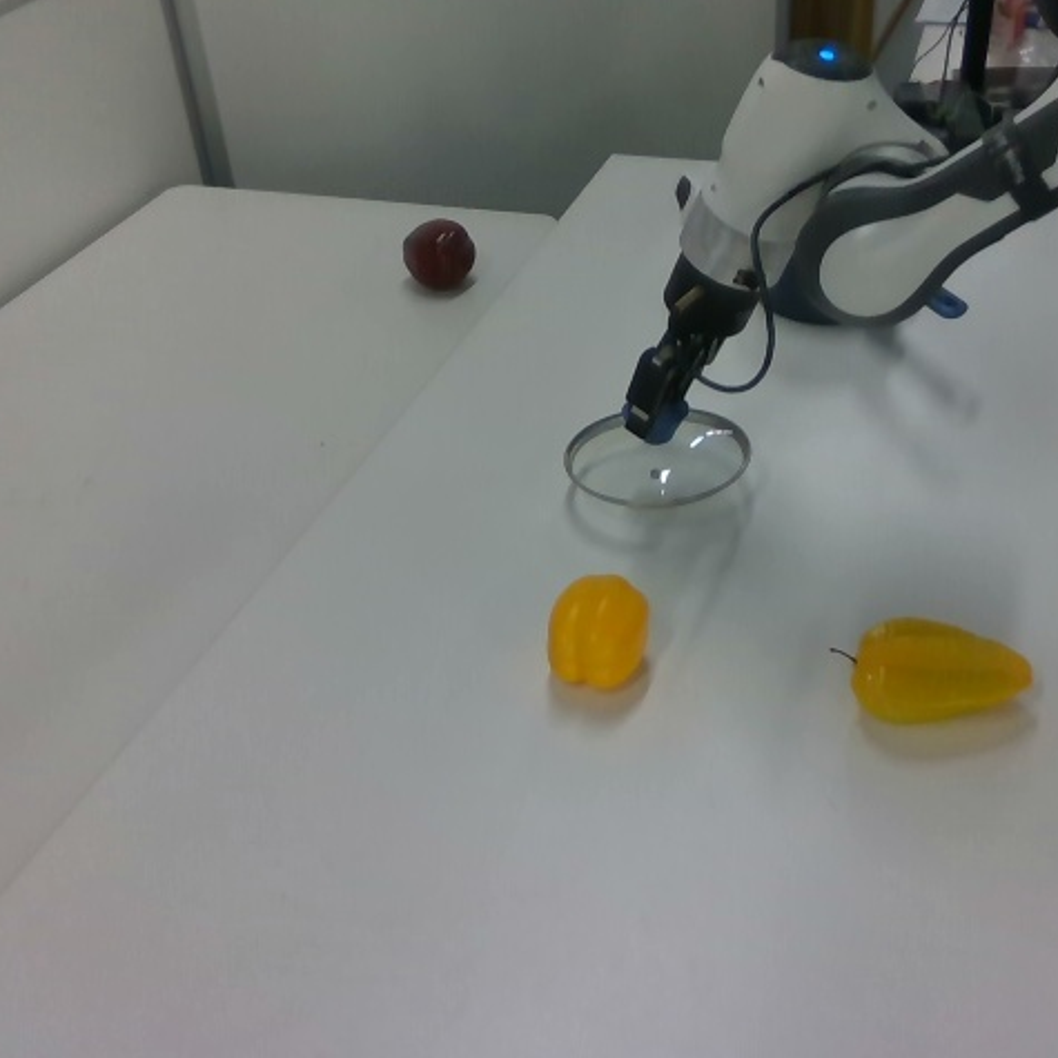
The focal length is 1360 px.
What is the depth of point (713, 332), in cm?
109.4
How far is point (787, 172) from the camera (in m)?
0.981
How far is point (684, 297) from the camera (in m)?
1.084
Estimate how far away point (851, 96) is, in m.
0.948
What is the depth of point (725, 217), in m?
1.020
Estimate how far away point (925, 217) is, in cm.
89.4
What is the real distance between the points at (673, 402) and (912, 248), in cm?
35.2
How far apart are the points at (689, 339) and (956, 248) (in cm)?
25.6
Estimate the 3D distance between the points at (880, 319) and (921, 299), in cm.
3.0
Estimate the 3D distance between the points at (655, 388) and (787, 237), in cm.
16.1
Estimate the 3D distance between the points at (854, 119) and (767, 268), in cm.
13.1
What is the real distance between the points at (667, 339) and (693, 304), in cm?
4.1
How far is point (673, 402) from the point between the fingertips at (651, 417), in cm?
3.1
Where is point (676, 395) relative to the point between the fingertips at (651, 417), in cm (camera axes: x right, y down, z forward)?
2.3, -2.1, 1.1
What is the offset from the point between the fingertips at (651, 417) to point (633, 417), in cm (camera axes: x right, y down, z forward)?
-1.9, 0.3, -4.2
